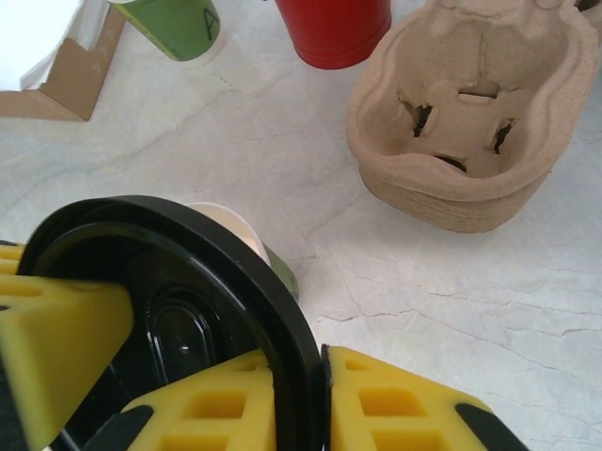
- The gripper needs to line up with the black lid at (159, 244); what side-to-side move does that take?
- left by 3.0 cm
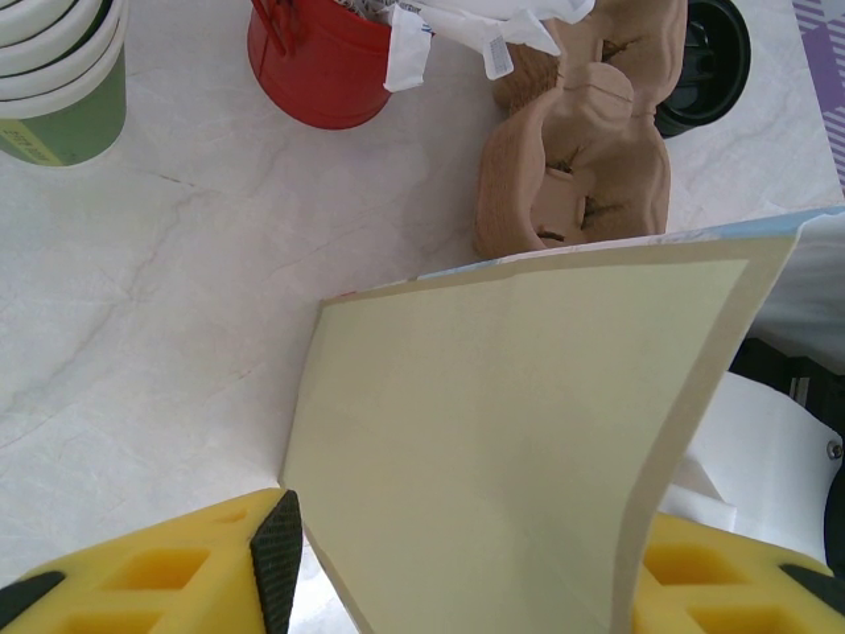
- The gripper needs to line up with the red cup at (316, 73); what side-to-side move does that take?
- left by 4.9 cm
